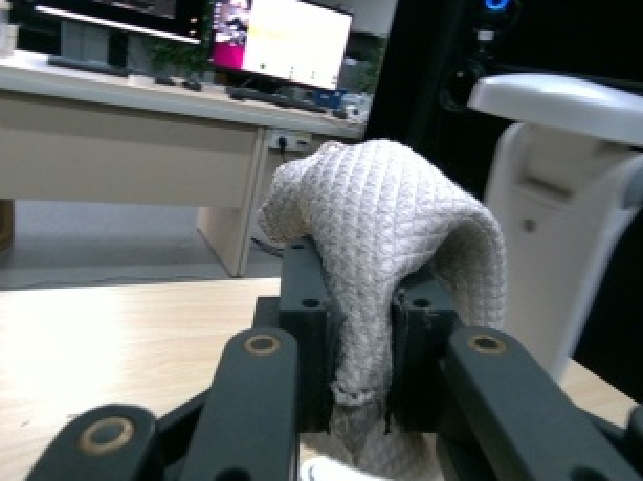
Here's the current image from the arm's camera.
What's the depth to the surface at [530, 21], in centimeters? 137 centimeters.
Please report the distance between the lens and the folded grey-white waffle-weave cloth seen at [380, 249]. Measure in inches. 3 inches.
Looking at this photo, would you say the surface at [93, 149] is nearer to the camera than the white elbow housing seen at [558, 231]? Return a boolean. False
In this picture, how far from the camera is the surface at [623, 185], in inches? 4 inches.
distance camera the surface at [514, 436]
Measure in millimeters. 53 millimeters.
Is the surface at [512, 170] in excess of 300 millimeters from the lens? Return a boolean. False
